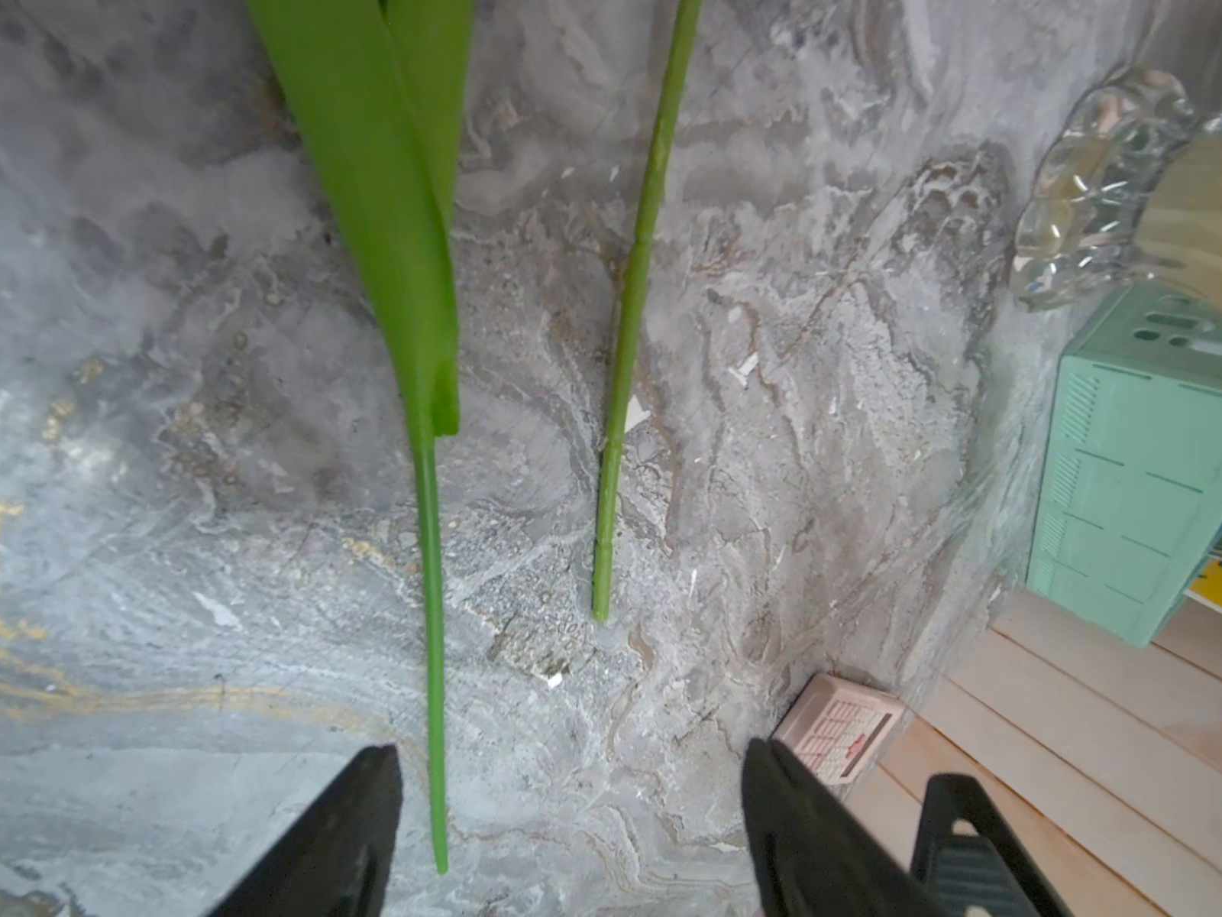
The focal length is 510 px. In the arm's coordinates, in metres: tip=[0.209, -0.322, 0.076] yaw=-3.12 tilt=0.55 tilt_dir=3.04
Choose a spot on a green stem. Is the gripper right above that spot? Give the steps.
Green stem: at (683, 36)
Going straight down, the gripper lands at: (452, 557)
Error right in the picture ≈ 0.064 m
Error up in the picture ≈ 0.111 m
Picture right, in the arm's axes = (cos(yaw), sin(yaw)) = (cos(-3.12), sin(-3.12)) = (-1.000, -0.022)
Picture up, in the arm's axes = (-sin(yaw), cos(yaw)) = (0.022, -1.000)
Move = error right * picture right + error up * picture up = 0.064 * (-1.000, -0.022) + 0.111 * (0.022, -1.000) = (-0.062, -0.112) m
New position = tip + move = (0.209, -0.322) + (-0.062, -0.112) = (0.147, -0.434) m
Distance to move = sqrt((-0.062)^2 + (-0.112)^2) = 0.128 m
Lined up (within 0.02 m)? 0.128 >= 0.02, so no
